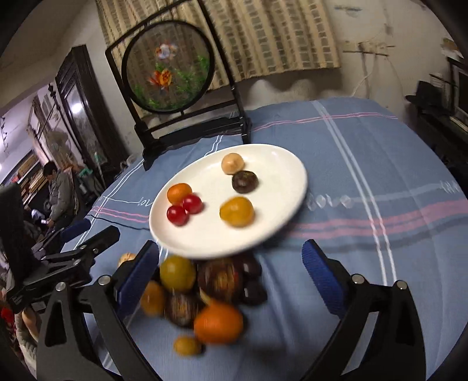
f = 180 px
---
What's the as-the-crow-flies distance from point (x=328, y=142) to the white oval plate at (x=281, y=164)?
approx. 123mm

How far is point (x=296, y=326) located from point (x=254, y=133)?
approx. 431mm

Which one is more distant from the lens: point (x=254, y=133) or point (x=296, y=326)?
point (x=254, y=133)

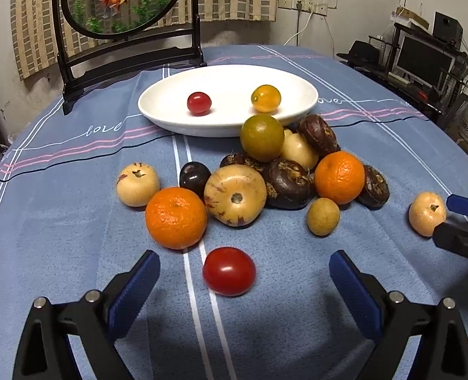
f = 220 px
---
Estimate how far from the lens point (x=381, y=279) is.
approx. 122mm

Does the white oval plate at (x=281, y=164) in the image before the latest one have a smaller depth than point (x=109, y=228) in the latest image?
no

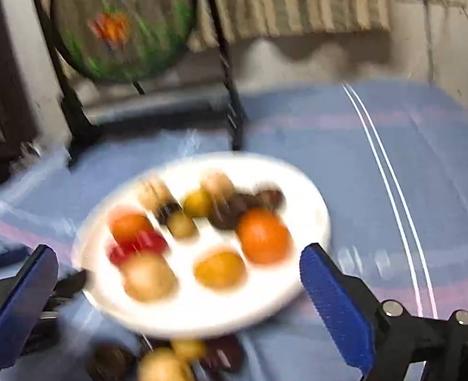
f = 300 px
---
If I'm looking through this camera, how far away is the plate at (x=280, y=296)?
approx. 200mm

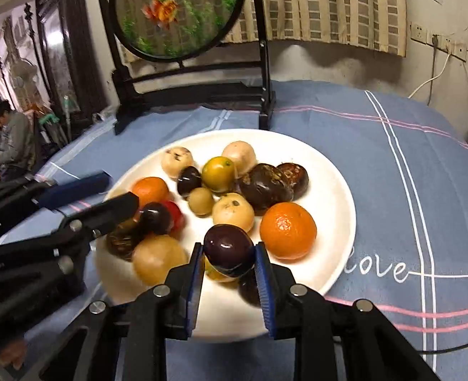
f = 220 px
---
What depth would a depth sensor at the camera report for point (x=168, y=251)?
approx. 161mm

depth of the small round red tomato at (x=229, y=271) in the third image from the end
approx. 117mm

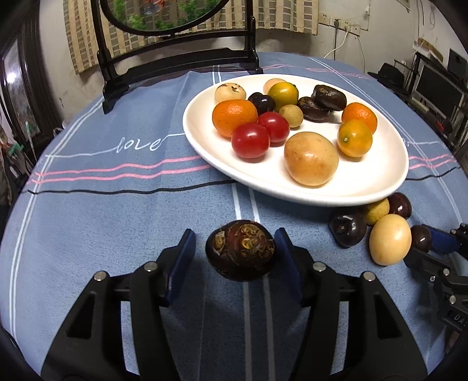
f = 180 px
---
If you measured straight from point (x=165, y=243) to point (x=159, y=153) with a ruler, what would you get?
approx. 101mm

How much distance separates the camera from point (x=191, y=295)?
approx. 96mm

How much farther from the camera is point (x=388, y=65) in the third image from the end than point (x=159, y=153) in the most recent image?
760mm

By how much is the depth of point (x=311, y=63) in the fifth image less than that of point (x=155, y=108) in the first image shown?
92mm

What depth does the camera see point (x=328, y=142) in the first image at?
approx. 313mm

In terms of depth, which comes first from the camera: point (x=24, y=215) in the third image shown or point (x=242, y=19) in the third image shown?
point (x=24, y=215) in the third image shown

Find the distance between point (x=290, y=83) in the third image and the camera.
approx. 1078mm

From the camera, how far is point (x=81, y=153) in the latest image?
approx. 194mm

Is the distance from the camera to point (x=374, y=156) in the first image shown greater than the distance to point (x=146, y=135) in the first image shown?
no

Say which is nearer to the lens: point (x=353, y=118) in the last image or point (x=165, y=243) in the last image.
point (x=165, y=243) in the last image

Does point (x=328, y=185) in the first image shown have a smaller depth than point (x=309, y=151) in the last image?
no

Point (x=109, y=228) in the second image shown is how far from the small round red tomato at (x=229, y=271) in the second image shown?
approx. 111mm

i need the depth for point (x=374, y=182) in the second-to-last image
approx. 218mm

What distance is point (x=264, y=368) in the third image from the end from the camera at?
approx. 185mm

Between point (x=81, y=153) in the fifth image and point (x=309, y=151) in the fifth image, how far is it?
approx. 294mm

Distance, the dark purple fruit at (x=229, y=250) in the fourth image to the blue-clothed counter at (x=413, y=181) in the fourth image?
approx. 247mm

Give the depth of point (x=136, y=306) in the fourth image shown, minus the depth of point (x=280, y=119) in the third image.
-452mm

